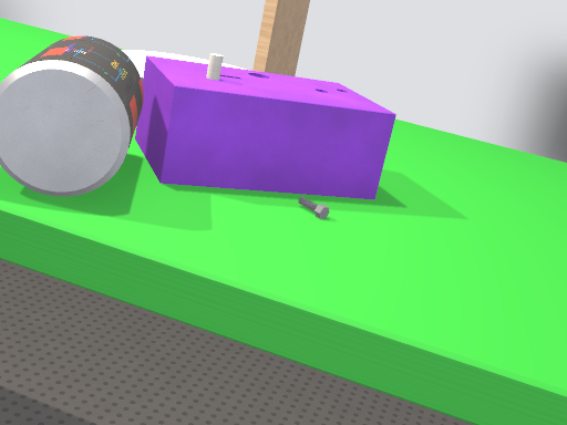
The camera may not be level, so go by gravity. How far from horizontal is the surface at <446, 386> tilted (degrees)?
90
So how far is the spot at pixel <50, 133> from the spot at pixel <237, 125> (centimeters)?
12.1
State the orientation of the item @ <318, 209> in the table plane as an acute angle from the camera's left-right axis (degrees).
49
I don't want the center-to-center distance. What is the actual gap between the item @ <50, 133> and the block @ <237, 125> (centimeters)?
0.6
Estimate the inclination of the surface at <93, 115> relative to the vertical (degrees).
0
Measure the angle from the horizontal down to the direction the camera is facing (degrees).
19
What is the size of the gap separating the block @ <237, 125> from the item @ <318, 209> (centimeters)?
2.3
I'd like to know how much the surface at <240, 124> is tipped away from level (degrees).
90
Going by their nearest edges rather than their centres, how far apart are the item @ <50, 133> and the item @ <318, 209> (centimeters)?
11.0
